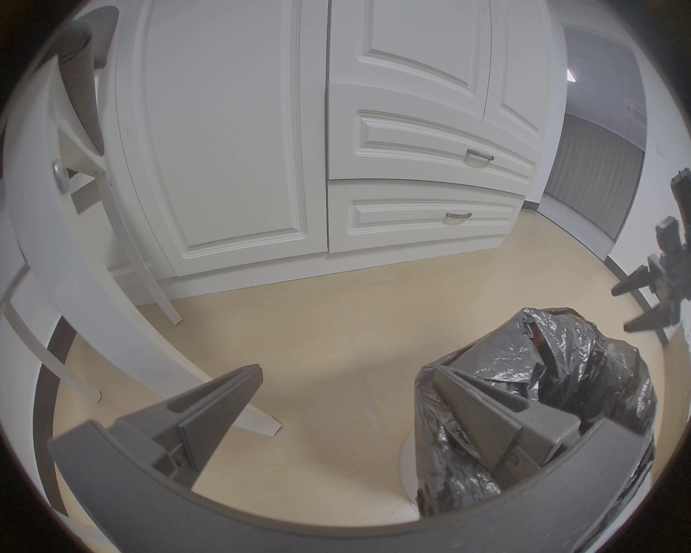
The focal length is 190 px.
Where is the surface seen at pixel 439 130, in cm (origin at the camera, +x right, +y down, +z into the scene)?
(20.5, -32.0, 31.3)

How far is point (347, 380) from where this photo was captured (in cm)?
31.5

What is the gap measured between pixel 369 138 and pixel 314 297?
375mm

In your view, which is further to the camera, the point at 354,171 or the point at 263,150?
the point at 354,171

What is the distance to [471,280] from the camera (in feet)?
1.743

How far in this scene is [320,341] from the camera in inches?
14.70

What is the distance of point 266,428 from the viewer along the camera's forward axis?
7.95 inches

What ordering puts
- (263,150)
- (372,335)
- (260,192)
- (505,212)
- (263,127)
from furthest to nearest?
(505,212), (372,335), (260,192), (263,150), (263,127)

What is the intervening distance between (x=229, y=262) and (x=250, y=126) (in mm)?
295

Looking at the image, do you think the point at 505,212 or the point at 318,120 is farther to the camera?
the point at 505,212

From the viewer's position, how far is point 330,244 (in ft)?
1.480

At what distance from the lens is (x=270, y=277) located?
475 millimetres

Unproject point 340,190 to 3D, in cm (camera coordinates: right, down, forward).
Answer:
(-1.1, -18.1, 36.8)

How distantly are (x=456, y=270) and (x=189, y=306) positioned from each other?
81.7 cm

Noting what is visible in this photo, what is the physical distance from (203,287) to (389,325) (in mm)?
488

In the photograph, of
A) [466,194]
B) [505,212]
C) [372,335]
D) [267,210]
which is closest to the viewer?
[267,210]

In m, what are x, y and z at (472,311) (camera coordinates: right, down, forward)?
(0.340, 0.092, 0.437)

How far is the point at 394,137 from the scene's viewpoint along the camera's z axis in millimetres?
311

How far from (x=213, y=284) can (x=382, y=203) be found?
480 millimetres

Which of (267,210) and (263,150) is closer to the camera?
(263,150)

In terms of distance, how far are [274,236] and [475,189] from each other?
1.864 ft

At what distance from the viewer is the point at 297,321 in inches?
16.10

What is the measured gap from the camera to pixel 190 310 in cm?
40.4
